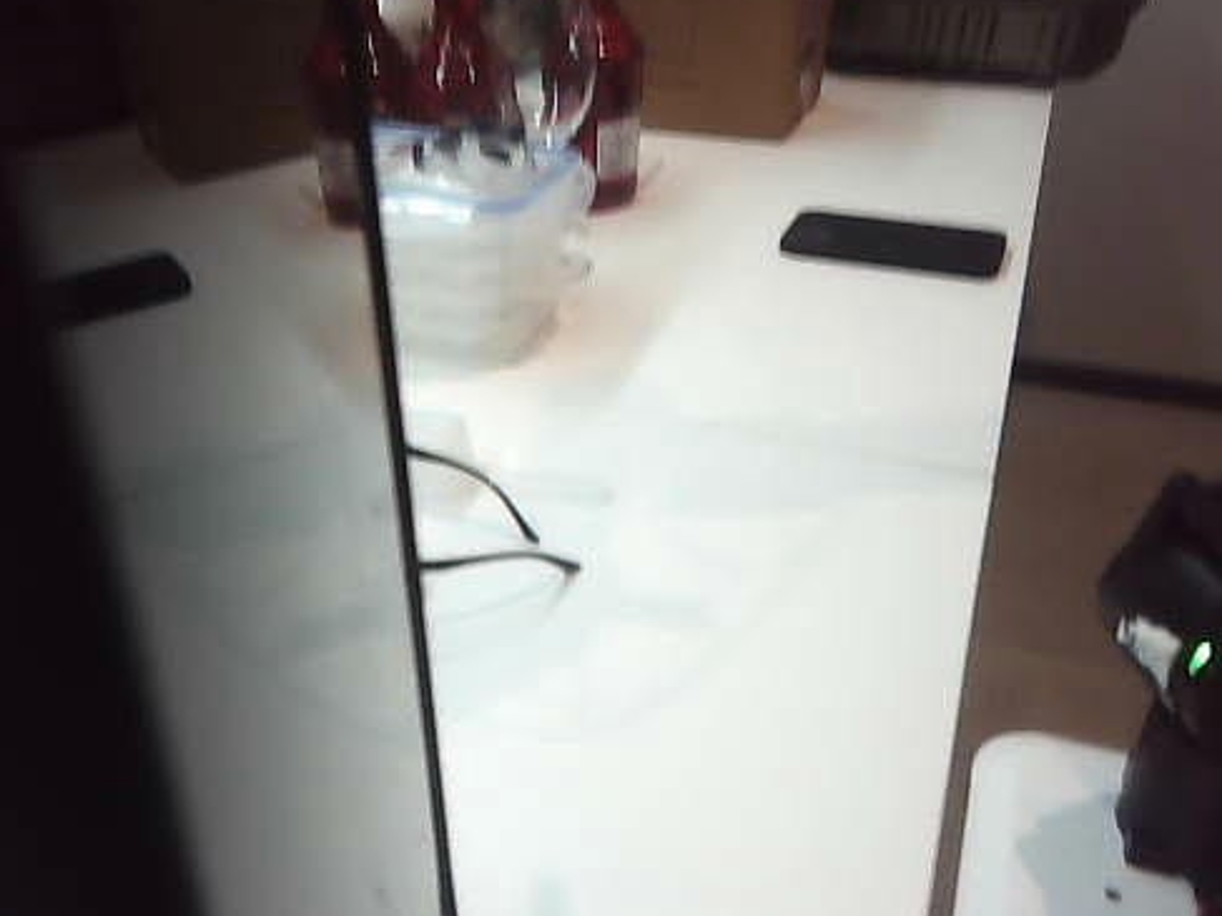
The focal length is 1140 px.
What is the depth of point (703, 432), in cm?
70.0
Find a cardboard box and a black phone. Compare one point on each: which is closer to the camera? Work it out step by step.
Cardboard box: at (728, 1), depth ≈ 109.7 cm
Black phone: at (824, 237), depth ≈ 92.5 cm
Compare the depths: 92.5 < 109.7
Answer: black phone
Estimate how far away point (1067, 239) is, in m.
1.967
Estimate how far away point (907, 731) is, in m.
0.492
